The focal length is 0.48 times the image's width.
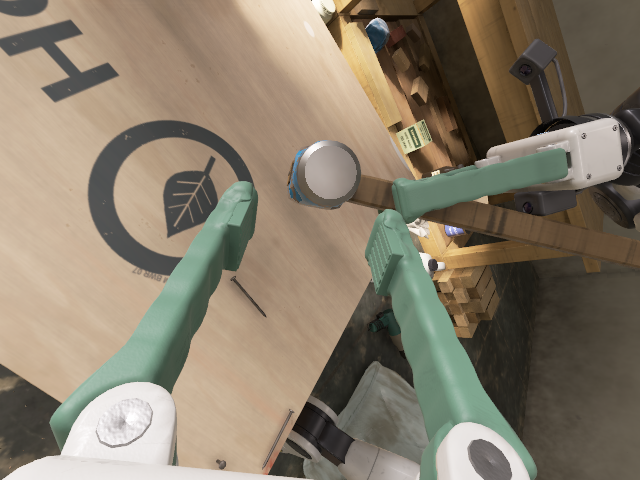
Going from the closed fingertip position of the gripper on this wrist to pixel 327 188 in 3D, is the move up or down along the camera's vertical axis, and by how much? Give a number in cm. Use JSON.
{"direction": "up", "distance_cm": 2.3}

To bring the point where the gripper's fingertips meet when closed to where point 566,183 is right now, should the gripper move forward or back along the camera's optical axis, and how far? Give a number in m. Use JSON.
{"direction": "forward", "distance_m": 0.072}

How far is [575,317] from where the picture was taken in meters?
2.999

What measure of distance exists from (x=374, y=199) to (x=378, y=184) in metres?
0.012

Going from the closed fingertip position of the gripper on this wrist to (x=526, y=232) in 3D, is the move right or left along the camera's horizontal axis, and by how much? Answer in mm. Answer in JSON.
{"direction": "right", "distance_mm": 180}

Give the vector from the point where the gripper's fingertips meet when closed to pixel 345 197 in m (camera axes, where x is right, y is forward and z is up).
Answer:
(0.019, 0.026, 0.018)

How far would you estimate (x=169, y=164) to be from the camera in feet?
1.104

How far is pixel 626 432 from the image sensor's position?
2.207 metres

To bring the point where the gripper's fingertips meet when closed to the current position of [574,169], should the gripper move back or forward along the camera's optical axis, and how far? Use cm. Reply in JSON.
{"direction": "forward", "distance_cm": 6.4}

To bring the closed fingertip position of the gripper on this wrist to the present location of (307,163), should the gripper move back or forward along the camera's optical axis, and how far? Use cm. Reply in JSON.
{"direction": "forward", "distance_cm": 1.9}

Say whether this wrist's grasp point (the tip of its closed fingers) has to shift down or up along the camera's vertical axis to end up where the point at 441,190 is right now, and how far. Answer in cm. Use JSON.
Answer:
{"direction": "up", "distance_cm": 2.8}

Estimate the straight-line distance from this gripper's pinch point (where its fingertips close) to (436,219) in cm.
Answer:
13.0

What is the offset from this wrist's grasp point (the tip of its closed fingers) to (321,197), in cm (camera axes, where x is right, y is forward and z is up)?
(0.4, 2.3, 1.8)

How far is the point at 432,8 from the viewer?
7.927 feet

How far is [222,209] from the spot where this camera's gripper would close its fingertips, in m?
0.051

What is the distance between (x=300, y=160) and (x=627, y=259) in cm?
31.4

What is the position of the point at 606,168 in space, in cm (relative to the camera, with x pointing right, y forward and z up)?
(21.6, 24.1, 5.4)

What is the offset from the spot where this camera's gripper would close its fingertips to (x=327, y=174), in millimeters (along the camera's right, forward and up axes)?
(8, 21, 32)

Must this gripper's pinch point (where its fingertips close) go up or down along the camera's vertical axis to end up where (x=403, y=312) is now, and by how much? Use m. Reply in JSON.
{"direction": "down", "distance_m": 0.038}
